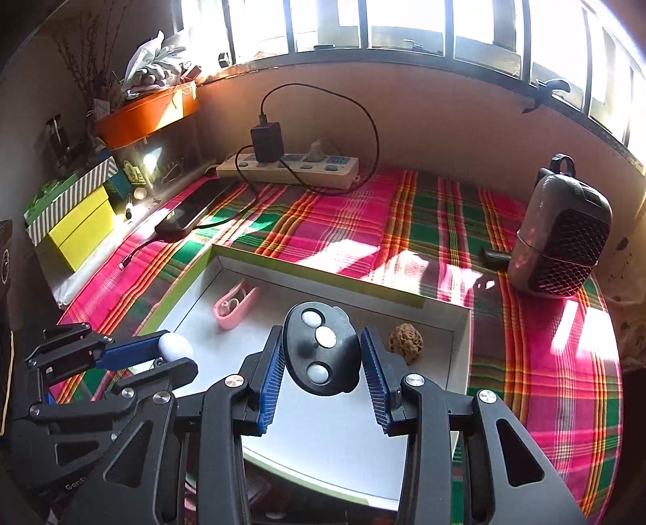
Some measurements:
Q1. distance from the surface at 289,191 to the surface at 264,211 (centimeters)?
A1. Approximately 6.0 centimeters.

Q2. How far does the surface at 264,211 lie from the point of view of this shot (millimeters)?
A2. Approximately 328 millimeters.

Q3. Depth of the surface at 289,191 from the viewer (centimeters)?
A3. Approximately 36.2 centimeters.

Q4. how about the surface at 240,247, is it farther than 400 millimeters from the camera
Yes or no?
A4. No.

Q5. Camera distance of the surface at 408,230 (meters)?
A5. Approximately 0.284 meters.

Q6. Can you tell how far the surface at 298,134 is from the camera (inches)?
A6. Approximately 17.2 inches.

